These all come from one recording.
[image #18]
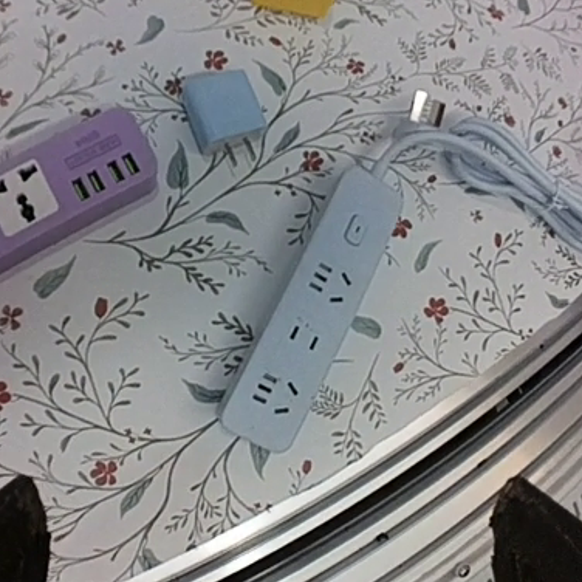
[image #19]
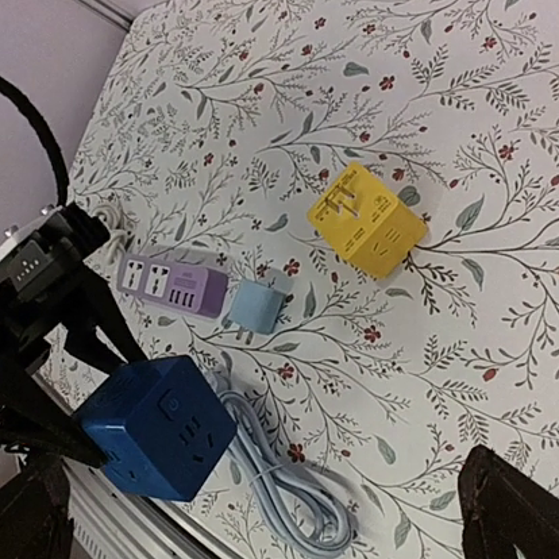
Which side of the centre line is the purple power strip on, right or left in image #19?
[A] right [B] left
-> B
